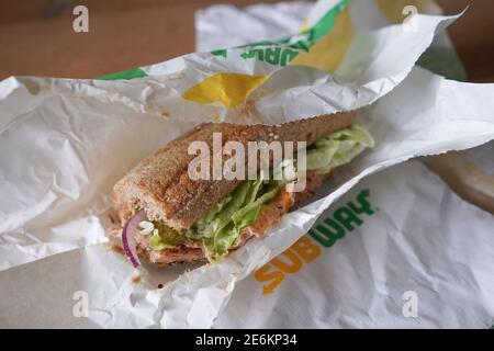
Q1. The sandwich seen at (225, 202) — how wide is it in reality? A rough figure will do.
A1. About 65 millimeters.

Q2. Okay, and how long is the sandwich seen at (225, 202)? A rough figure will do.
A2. Roughly 142 millimeters.

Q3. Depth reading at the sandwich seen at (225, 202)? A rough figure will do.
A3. 457 millimeters from the camera.

